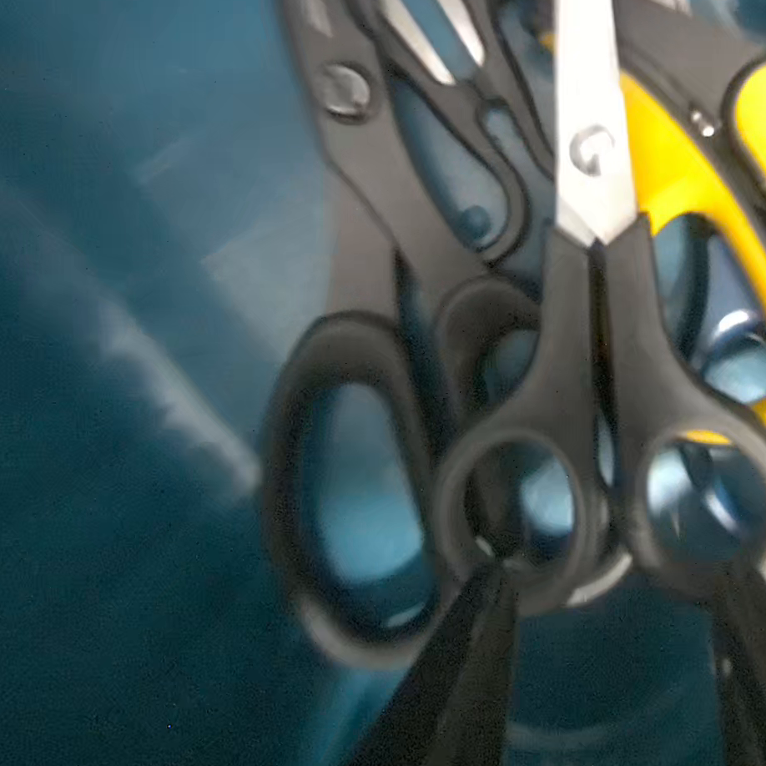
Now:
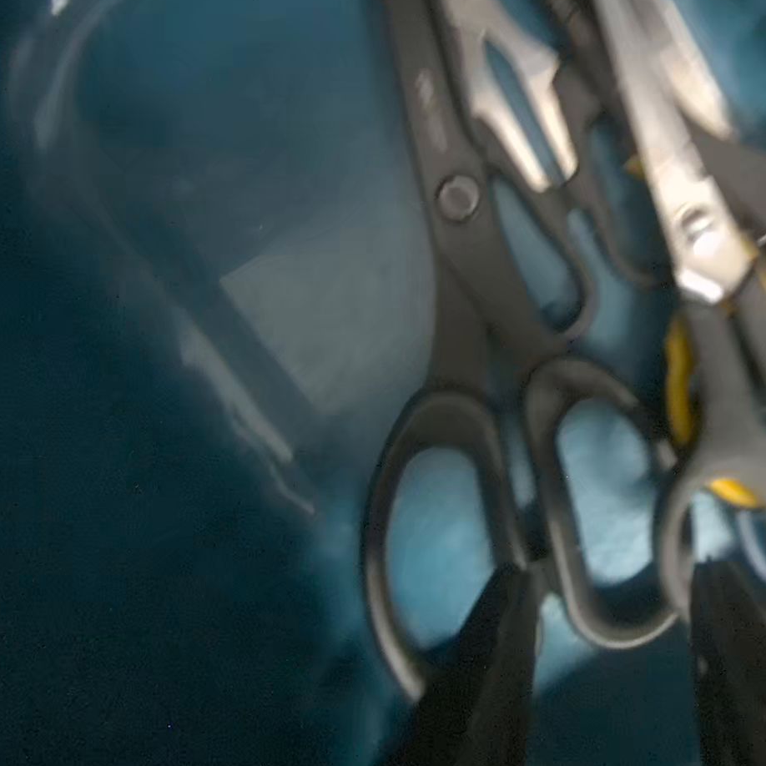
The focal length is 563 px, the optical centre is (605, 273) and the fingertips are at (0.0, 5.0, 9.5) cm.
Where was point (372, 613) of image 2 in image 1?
[274, 562]
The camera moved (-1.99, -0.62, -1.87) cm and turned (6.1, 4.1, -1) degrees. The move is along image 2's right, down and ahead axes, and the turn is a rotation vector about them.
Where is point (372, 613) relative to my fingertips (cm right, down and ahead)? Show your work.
Same point in image 1: (274, 562)
Lens distortion: small
With the camera's turn undone = (274, 562) rotated by (-6.1, -4.1, 1) degrees = (187, 652)
Shift in x = 187 - 372 = -185 px
Pixels from centre = 187 - 605 = -418 px
Depth = (focal length * move right - pixels from centre * move ahead) / shift = (563 * (-1.99) - (-418) * (-1.87)) / (-185) = (-1120.37 - 781.66) / (-185) = -1902.03 / (-185) = 10.3 cm
Right of the camera: about -4.3 cm
Down from the camera: about 5.8 cm
From the fingertips = (right, down, depth) - fingertips = (-4.3, 5.8, 10.3) - (0.0, 5.0, 9.5) = (-4.3, 0.8, 0.8) cm
Is that point where the fingertips would close? maybe
